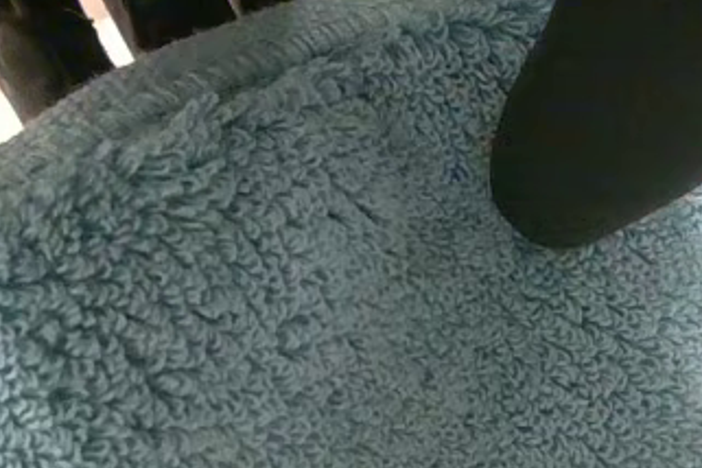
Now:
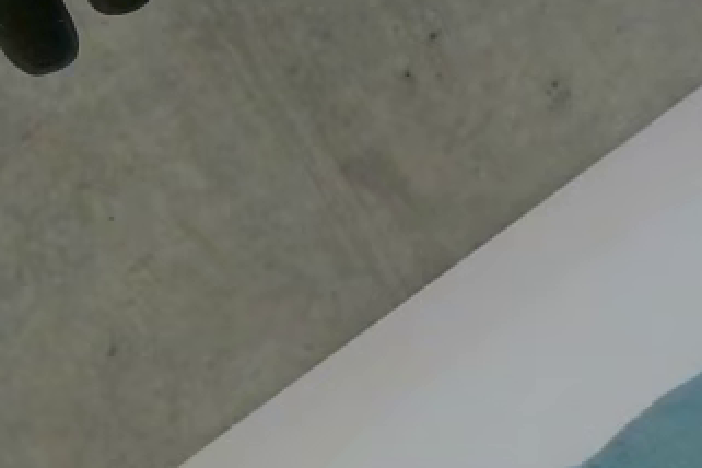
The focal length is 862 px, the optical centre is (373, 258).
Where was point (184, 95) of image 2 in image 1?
out of view
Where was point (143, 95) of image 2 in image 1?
out of view
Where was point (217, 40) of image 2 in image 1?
out of view
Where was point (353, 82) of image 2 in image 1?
out of view
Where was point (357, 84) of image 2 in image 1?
out of view
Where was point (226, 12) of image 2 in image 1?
out of view
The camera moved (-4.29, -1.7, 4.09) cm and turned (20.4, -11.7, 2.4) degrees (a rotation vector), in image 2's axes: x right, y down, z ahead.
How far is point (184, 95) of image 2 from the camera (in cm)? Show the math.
Match in image 1: out of view, so can't triangulate
Depth ≈ 63.3 cm
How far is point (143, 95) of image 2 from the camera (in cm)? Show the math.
Match in image 1: out of view, so can't triangulate
Depth ≈ 62.3 cm
